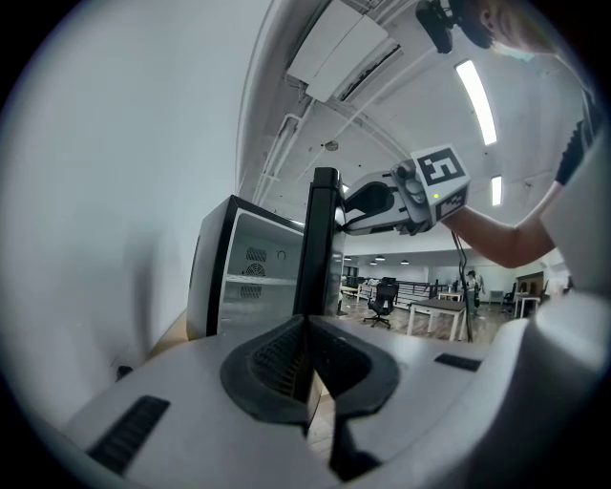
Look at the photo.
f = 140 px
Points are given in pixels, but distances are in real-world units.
The straight-line distance between the spot at 370,269 and the spot at 429,297 is 2.46 m.
Comparing the spot at 228,286 with the spot at 410,285, the nearer to the camera is the spot at 228,286.
Looking at the spot at 288,184 and the spot at 257,177, the camera sits closer to the spot at 257,177.
Along the camera's viewing axis, the spot at 370,269 is 5.31 m out.
